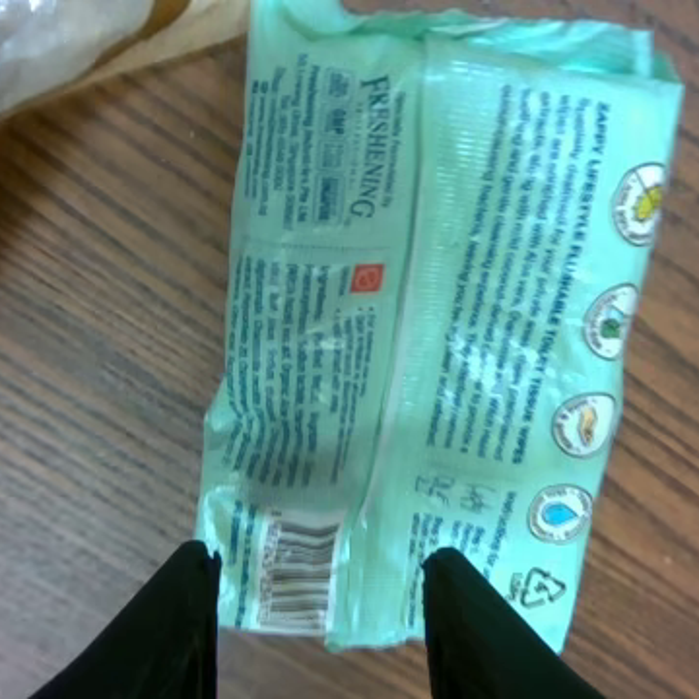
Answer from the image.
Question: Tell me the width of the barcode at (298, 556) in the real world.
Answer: 1.3 centimeters.

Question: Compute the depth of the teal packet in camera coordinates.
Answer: 9.0 centimeters.

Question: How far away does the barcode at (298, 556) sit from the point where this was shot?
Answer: 11.6 centimeters.

